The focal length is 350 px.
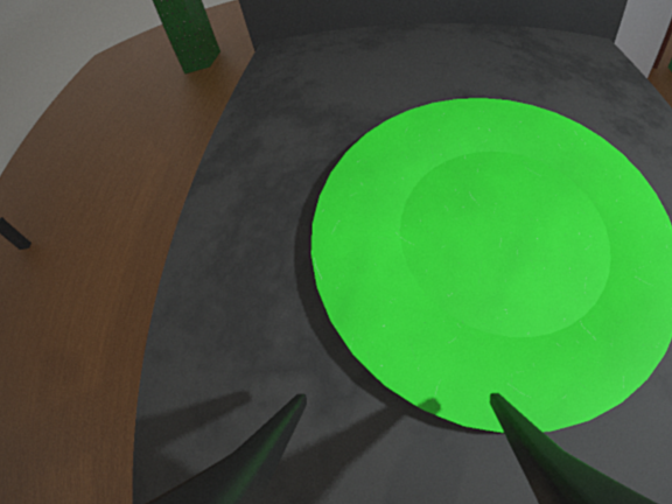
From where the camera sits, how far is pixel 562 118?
226 mm

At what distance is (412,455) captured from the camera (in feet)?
0.498

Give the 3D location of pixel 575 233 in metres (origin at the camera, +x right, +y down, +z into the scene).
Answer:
(0.154, -0.012, 0.188)

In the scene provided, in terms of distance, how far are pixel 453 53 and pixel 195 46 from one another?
8.800 ft

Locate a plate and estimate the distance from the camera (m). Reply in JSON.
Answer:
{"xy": [497, 263], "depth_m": 0.190}

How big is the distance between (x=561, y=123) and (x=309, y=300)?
236 mm

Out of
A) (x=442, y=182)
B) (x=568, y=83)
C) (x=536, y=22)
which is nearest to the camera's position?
(x=442, y=182)

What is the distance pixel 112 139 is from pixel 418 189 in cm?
279.2

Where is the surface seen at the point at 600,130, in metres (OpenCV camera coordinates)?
(0.232, -0.112, 0.235)

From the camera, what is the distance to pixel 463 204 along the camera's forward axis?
0.216 metres

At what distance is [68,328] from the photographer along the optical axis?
141.5 centimetres

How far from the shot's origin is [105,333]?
1351mm

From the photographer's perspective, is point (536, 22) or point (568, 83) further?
point (536, 22)

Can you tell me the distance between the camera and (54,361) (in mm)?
1337

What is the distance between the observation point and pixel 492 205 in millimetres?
211

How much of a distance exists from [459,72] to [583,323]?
0.267m

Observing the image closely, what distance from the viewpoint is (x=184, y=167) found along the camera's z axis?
70.52 inches
